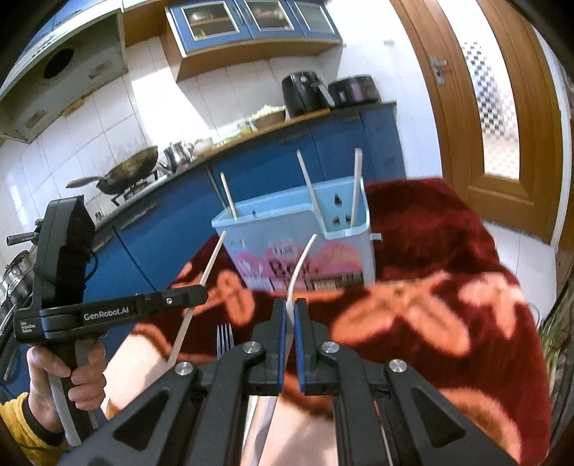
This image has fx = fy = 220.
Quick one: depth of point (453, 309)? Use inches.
6 inches.

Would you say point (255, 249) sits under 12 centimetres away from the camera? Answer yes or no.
No.

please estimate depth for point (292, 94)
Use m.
1.01 metres.

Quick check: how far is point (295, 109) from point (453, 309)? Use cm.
123 centimetres.

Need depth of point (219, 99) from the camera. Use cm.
103 centimetres.

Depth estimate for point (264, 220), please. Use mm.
235 millimetres.

